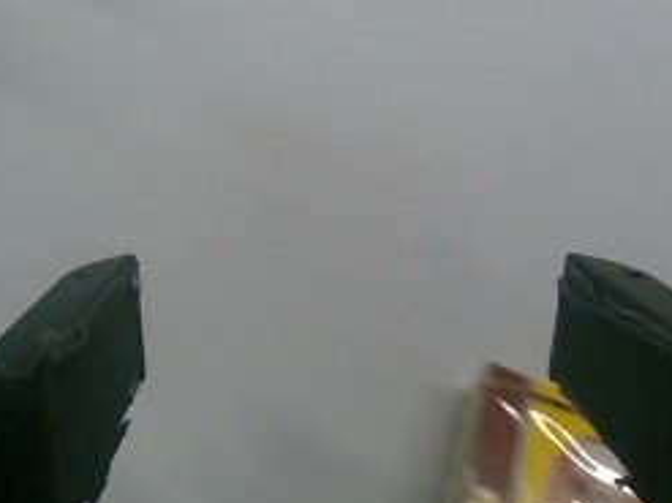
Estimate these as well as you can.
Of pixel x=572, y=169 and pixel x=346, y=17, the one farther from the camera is pixel x=346, y=17.
